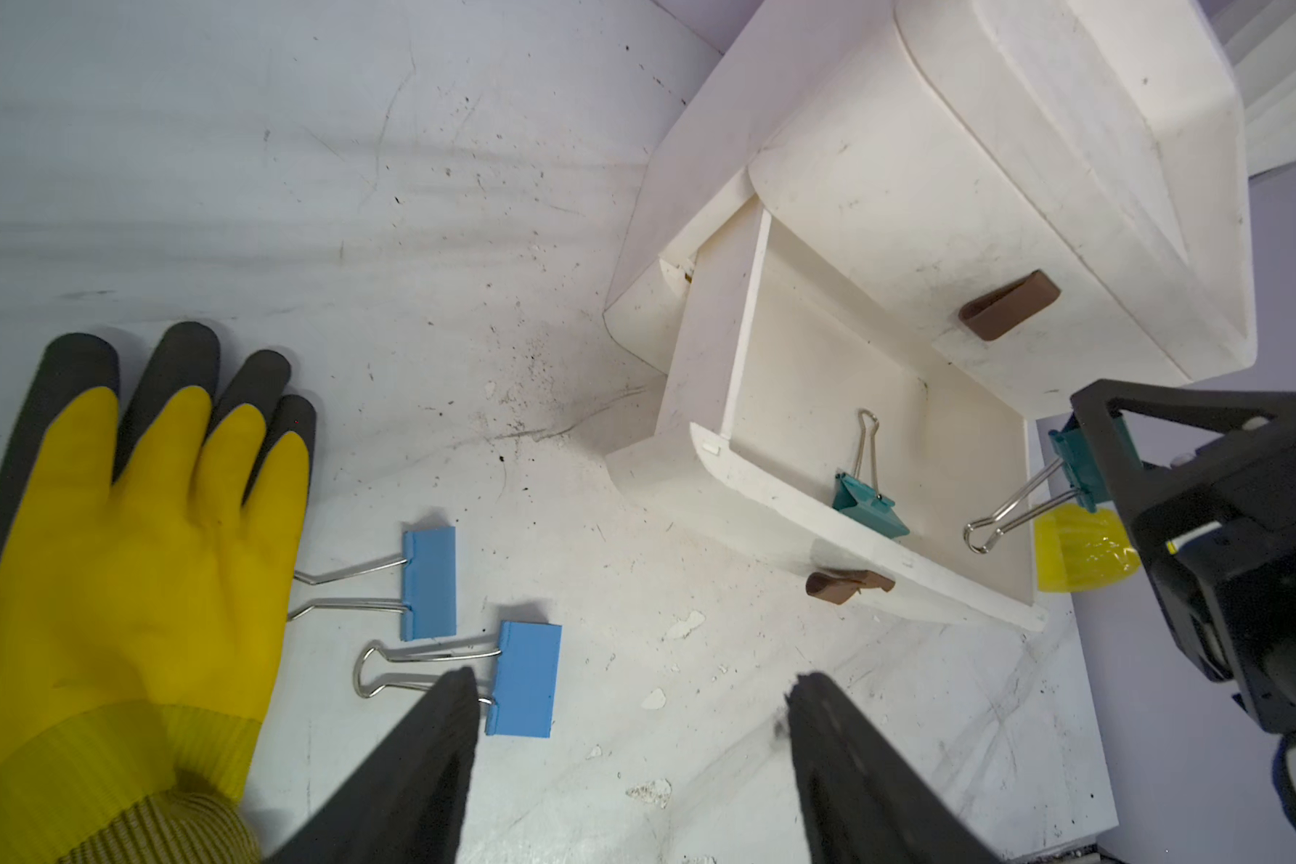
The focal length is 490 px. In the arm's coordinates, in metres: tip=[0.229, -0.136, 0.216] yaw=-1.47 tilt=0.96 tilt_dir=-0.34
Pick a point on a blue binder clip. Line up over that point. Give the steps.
Blue binder clip: pixel (858, 499)
Going straight down, the gripper lands at: (443, 649)
Error right in the picture ~ 0.221 m
Error up in the picture ~ 0.080 m
Picture right, in the arm's axes = (cos(yaw), sin(yaw)) = (cos(-1.47), sin(-1.47)) = (0.101, -0.995)
Picture up, in the arm's axes = (-sin(yaw), cos(yaw)) = (0.995, 0.101)
Move = error right * picture right + error up * picture up = 0.221 * (0.101, -0.995) + 0.080 * (0.995, 0.101) = (0.102, -0.212) m
New position = tip + move = (0.229, -0.136) + (0.102, -0.212) = (0.331, -0.348) m
Distance to move = sqrt(0.102**2 + (-0.212)**2) = 0.235 m
Lined up already (within 0.02 m)? 0.235 >= 0.02, so no
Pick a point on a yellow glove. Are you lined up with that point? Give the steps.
Yellow glove: pixel (152, 518)
Going straight down, the gripper lands at: (443, 649)
Error right in the picture ~ -0.122 m
Error up in the picture ~ 0.048 m
Picture right, in the arm's axes = (cos(yaw), sin(yaw)) = (cos(-1.47), sin(-1.47)) = (0.101, -0.995)
Picture up, in the arm's axes = (-sin(yaw), cos(yaw)) = (0.995, 0.101)
Move = error right * picture right + error up * picture up = -0.122 * (0.101, -0.995) + 0.048 * (0.995, 0.101) = (0.035, 0.126) m
New position = tip + move = (0.229, -0.136) + (0.035, 0.126) = (0.264, -0.010) m
Distance to move = sqrt(0.035**2 + 0.126**2) = 0.131 m
Lined up (within 0.02 m)? 0.131 >= 0.02, so no
